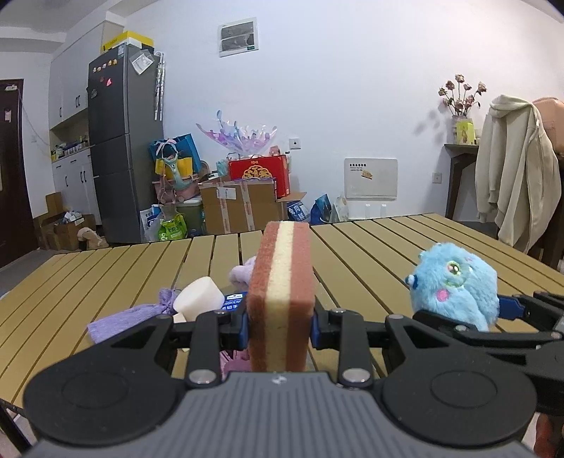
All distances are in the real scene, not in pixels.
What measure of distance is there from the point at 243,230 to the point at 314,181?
30.71 inches

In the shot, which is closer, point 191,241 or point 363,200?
point 191,241

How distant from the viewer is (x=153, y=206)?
1966mm

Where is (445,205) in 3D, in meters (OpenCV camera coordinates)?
(1.403, -0.256, 1.935)

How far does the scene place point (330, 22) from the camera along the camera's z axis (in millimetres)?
1634

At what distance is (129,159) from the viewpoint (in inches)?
71.36

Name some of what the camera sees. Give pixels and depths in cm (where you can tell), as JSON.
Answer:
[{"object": "sponge", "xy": [280, 299], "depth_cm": 11.1}, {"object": "blue packet", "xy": [234, 299]}, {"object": "white cylinder", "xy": [199, 294], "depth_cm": 29.1}, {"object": "purple pouch", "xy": [127, 321]}, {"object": "slatted table", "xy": [388, 247], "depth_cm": 51.0}]

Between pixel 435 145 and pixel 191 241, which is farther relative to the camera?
pixel 435 145

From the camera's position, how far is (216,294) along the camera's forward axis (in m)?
0.30

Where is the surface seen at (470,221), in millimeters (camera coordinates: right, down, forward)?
(1665, -127, 1888)

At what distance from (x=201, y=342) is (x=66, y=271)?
0.64m

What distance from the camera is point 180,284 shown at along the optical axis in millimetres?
421

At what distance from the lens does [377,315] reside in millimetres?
307

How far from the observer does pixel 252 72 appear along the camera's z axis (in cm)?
191.6

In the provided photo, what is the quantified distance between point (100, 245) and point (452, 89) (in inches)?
128.11

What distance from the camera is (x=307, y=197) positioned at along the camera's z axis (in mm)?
2164

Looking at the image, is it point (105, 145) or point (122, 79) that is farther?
point (105, 145)

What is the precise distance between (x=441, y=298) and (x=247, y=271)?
0.811ft
